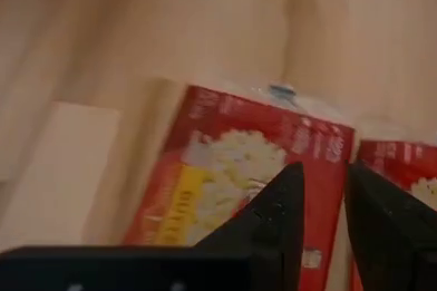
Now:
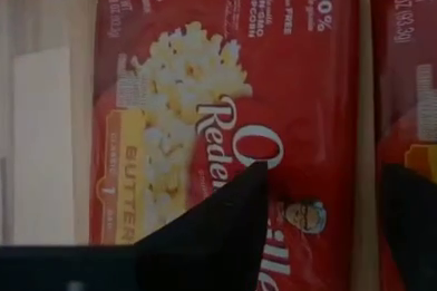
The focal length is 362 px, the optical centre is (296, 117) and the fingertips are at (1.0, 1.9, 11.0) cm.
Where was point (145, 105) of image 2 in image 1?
[208, 167]
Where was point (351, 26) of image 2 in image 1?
[345, 164]
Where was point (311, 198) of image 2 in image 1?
[313, 248]
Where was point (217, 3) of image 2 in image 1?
[276, 127]
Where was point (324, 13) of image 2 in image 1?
[337, 154]
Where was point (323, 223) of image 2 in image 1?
[318, 262]
